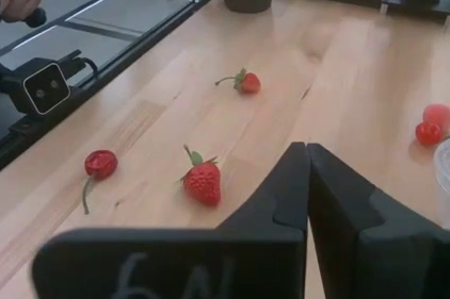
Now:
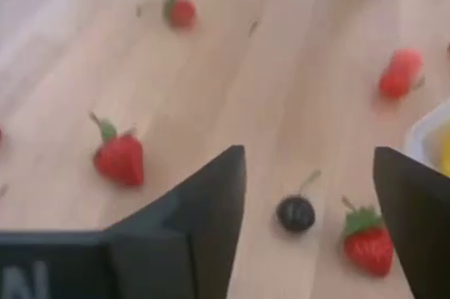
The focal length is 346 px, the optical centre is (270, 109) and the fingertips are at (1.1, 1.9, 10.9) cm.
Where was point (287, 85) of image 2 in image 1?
[335, 134]
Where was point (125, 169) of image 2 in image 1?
[207, 188]
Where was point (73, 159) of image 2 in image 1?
[166, 184]
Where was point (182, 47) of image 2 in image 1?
[250, 108]
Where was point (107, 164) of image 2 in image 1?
[194, 184]
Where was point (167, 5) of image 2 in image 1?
[239, 80]
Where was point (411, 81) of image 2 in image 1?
[444, 129]
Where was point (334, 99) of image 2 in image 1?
[376, 144]
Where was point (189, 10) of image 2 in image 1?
[256, 82]
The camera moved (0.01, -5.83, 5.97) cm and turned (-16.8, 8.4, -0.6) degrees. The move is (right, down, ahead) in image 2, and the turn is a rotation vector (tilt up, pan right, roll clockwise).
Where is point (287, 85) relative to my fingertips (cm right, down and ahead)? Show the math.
Same point in image 1: (335, 134)
Lens distortion: small
With the camera's turn undone = (335, 134) rotated by (16.8, -8.4, 0.6) degrees = (284, 32)
Shift in y = 32 - 85 = -53 px
Pixels from centre = 32 - 109 = -77 px
Depth = (focal length * move down - pixels from centre * move ahead) / shift = (346 * (-5.83) - (-77) * 5.97) / (-53) = (-2017.18 - (-459.69)) / (-53) = -1557.49 / (-53) = 29.4 cm
Right of the camera = (x - centre x) * depth / focal length = (287 - 270) * 29.4 / 346 = 1.4 cm
Down from the camera = (y - centre y) * depth / focal length = (85 - 109) * 29.4 / 346 = -2.0 cm
From the fingertips = (right, down, depth) - fingertips = (1.4, -2.0, 29.4) - (1.1, 1.9, 10.9) = (0.3, -3.9, 18.5) cm
Would closing now pinch that exact spot? no
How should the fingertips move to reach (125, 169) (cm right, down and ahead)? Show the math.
Same point in image 1: (207, 188)
Lens distortion: small
With the camera's turn undone = (207, 188) rotated by (16.8, -8.4, 0.6) degrees = (154, 85)
Shift in y = 85 - 169 = -84 px
Pixels from centre = 85 - 109 = -24 px
Depth = (focal length * move down - pixels from centre * move ahead) / shift = (346 * (-5.83) - (-24) * 5.97) / (-84) = (-2017.18 - (-143.28)) / (-84) = -1873.9 / (-84) = 22.3 cm
Right of the camera = (x - centre x) * depth / focal length = (125 - 270) * 22.3 / 346 = -9.3 cm
Down from the camera = (y - centre y) * depth / focal length = (169 - 109) * 22.3 / 346 = 3.9 cm
From the fingertips = (right, down, depth) - fingertips = (-9.3, 3.9, 22.3) - (1.1, 1.9, 10.9) = (-10.4, 2.0, 11.4) cm
Would closing now pinch that exact spot? no
